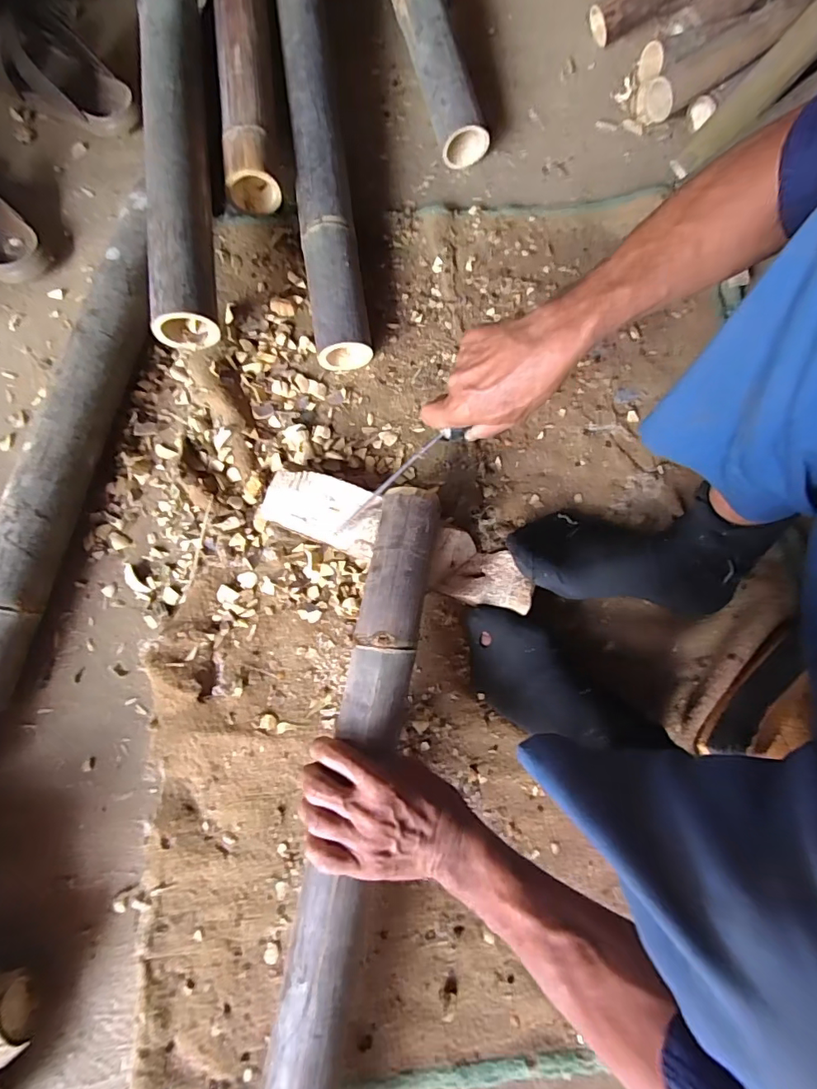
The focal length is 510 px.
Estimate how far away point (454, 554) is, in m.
0.534
